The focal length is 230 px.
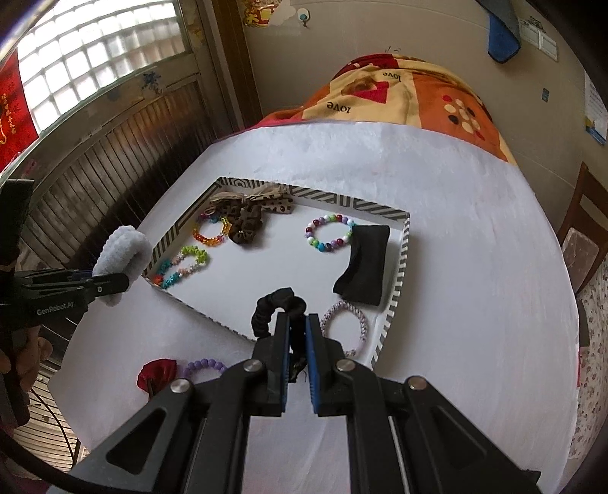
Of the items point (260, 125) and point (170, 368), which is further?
point (260, 125)

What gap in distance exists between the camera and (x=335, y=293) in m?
0.269

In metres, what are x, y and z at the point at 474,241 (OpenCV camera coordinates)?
(0.283, -0.028, 0.283)

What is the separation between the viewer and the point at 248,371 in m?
0.075

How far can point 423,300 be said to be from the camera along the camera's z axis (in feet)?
0.814

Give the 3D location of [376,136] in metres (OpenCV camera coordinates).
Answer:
(0.159, -0.237, 0.382)

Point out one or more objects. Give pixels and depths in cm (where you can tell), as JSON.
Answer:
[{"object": "purple bracelet", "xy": [205, 364]}, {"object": "thin black scrunchie", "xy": [277, 304], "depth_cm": 12.2}]

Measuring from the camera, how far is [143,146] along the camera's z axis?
1.458 ft

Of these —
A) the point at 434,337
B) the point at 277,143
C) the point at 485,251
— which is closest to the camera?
the point at 434,337

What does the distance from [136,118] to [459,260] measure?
715 millimetres

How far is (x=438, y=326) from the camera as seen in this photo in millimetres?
225

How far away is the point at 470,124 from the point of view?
13.98 inches

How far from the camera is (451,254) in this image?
27.7cm

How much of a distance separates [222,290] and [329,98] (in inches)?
18.84

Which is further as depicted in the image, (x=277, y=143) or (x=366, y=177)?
(x=277, y=143)

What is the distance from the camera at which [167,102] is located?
1.472ft

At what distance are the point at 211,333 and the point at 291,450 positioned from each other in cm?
16.2

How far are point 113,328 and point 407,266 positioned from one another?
441mm
